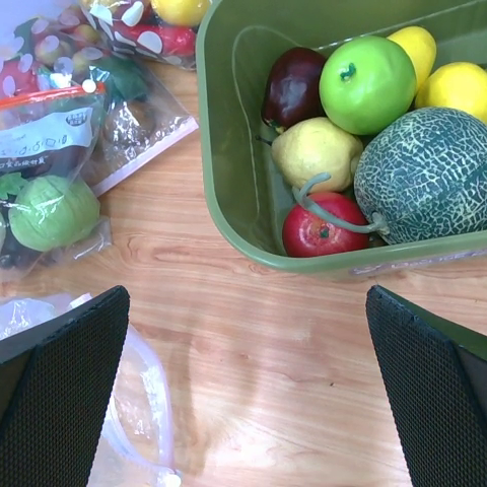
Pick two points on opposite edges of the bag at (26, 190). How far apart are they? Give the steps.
Physical span ≈ 20.6 cm
Endpoints: (9, 98), (40, 262)
Span in pixels = √((40 - 9)² + (262 - 98)²) = 167 px
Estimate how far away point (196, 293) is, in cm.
45.6
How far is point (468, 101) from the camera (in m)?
0.330
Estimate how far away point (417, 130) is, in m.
0.282
